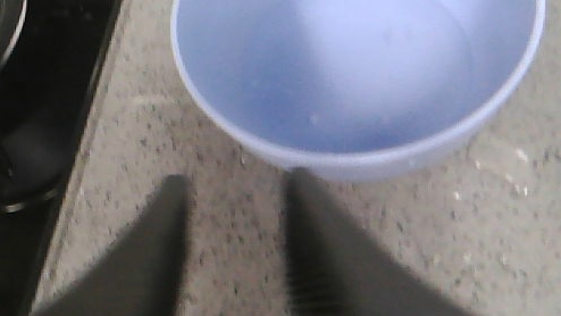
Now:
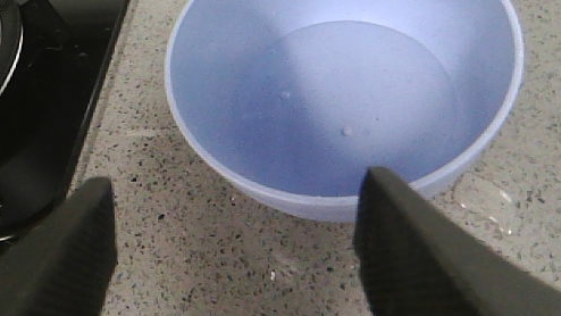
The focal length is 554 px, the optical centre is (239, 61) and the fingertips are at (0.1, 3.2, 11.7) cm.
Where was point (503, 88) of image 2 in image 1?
[521, 44]
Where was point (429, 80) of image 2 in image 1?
[443, 36]
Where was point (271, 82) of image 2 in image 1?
[280, 41]
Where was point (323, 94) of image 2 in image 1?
[332, 53]
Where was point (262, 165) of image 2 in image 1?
[272, 126]
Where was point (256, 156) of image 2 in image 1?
[265, 115]
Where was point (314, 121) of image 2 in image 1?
[323, 80]
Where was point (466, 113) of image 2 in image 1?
[481, 70]
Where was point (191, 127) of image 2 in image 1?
[199, 87]
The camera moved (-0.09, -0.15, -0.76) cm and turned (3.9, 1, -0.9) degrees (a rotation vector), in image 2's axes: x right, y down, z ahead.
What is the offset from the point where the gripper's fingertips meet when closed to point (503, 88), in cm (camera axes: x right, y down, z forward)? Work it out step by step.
In image 1: (521, 44)
Lens distortion: small
With the camera's turn undone = (521, 44) rotated by (-3.9, -1, 0.9) degrees = (509, 86)
Parallax in x = 509 - 503 = 6 px, too small to triangulate
Depth ≈ 21.5 cm
Right of the camera ≈ 10.1 cm
Down from the camera ≈ 1.0 cm
Offset = (right, down, depth) - fingertips = (10.1, 1.0, 21.5) - (0.1, 3.2, 11.7) = (10.0, -2.2, 9.8) cm
Would the fingertips close on that exact spot? no
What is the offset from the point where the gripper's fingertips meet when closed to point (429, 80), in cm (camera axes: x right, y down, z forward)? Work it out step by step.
In image 1: (443, 36)
Lens distortion: small
With the camera's turn undone = (443, 36) rotated by (-3.9, -1, 0.9) degrees = (432, 77)
Parallax in x = 432 - 429 = 3 px, too small to triangulate
Depth ≈ 28.2 cm
Right of the camera = (x - centre x) · depth / focal length = (429 - 239) · 28.2 / 554 = 9.7 cm
Down from the camera = (y - centre y) · depth / focal length = (80 - 61) · 28.2 / 554 = 1.0 cm
Offset = (right, down, depth) - fingertips = (9.7, 1.0, 28.2) - (0.1, 3.2, 11.7) = (9.6, -2.2, 16.5) cm
Would the fingertips close on that exact spot? no
